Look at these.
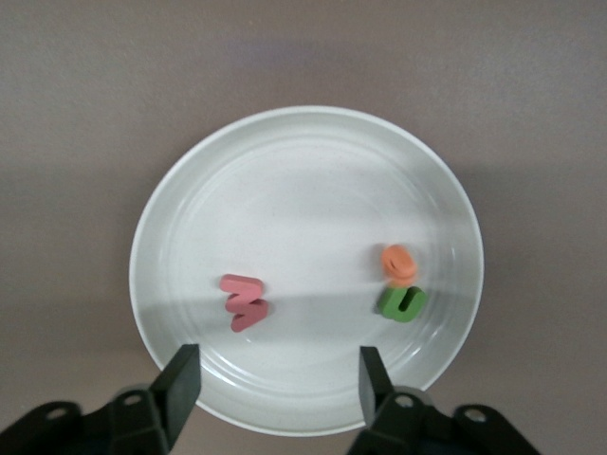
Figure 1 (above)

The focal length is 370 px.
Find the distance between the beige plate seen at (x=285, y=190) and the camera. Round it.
21 cm
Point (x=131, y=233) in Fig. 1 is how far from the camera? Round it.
21 cm
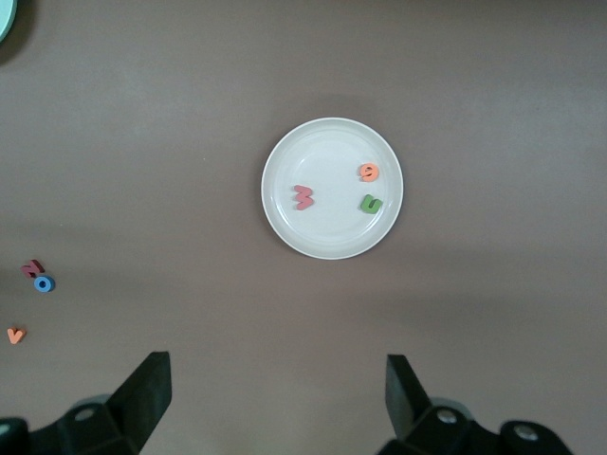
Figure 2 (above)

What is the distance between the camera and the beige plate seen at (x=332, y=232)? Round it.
54 cm
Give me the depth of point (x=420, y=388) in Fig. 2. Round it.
12 cm
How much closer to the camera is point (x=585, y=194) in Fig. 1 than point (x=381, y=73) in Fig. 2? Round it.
28 cm
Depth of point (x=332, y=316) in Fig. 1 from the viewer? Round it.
23 cm
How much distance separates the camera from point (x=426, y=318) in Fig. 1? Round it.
23 cm
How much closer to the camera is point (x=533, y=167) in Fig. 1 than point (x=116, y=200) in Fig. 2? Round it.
32 cm
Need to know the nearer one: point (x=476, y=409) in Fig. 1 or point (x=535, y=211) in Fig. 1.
Point (x=476, y=409) in Fig. 1
